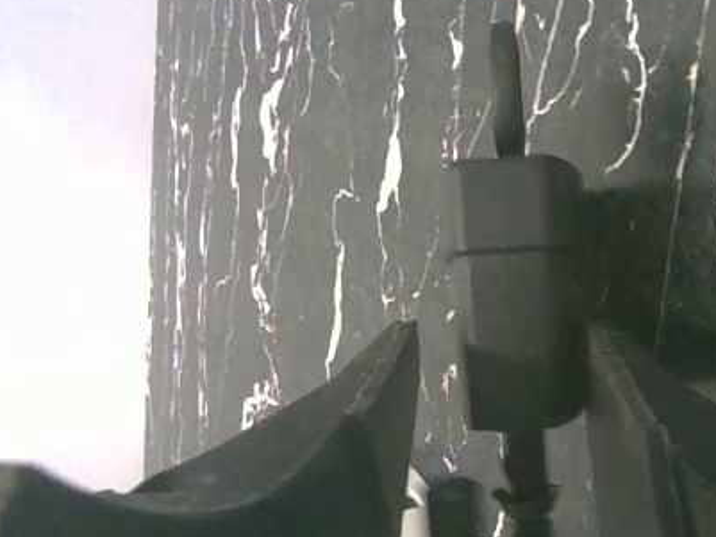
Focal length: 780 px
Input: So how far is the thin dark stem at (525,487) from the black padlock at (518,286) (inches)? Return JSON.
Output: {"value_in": 1.5}
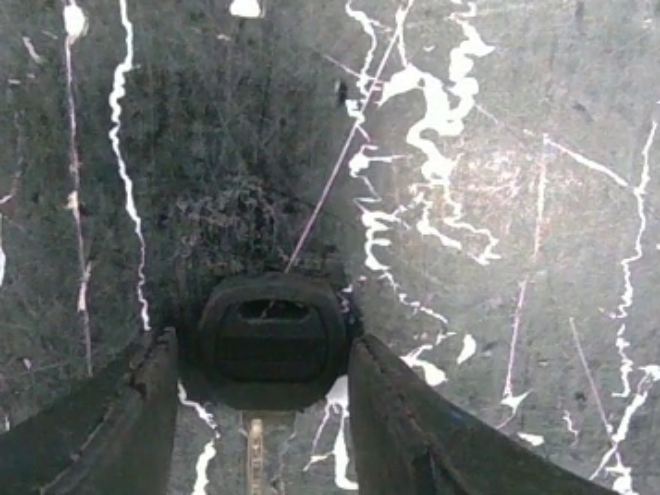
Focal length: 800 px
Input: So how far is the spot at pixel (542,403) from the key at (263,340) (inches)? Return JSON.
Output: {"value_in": 2.3}
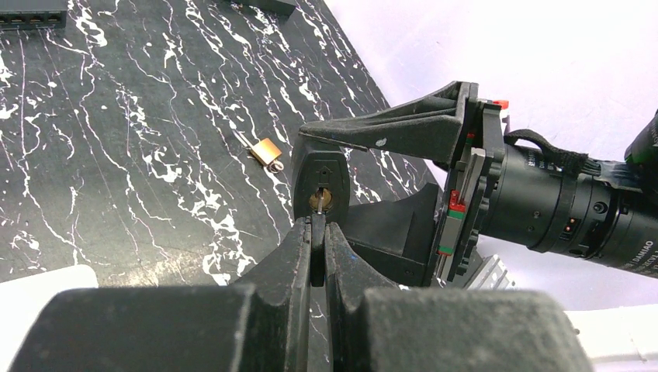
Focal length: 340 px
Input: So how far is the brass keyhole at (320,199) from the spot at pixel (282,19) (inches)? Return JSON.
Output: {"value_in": 23.4}
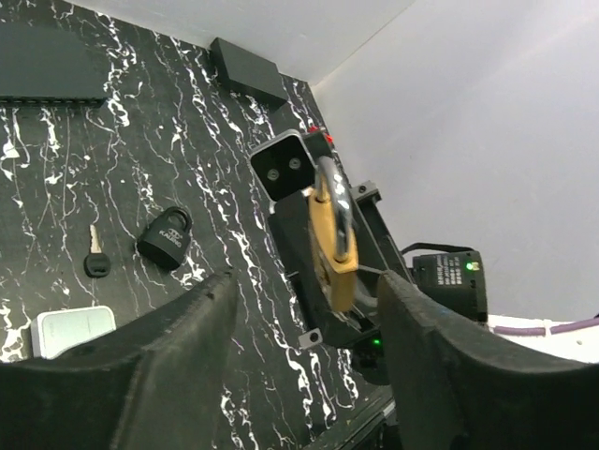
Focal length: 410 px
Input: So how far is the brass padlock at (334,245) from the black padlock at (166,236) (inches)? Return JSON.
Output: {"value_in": 16.4}
